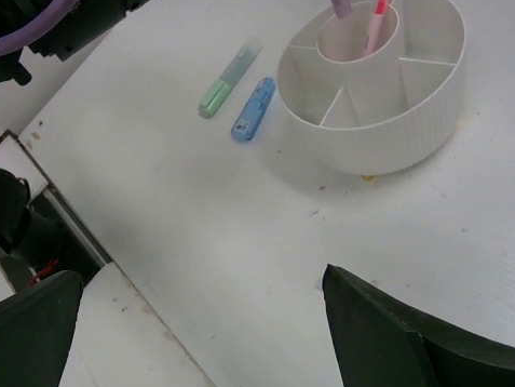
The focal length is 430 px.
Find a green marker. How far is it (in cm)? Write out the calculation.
Location: (219, 90)
Opposite edges: (201, 115), (256, 39)
Apparent size = sqrt((256 - 201)^2 + (115 - 39)^2) = 94 px
True size: about 12.2 cm
Distance = focal length * true size / apparent size = 430 * 12.2 / 94 = 55.8 cm
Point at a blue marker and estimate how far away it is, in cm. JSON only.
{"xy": [251, 117], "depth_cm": 47.9}
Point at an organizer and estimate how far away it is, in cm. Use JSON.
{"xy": [368, 106], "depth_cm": 34.9}
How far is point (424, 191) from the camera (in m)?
0.366
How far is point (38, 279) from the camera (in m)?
0.552
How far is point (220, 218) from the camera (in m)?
0.457
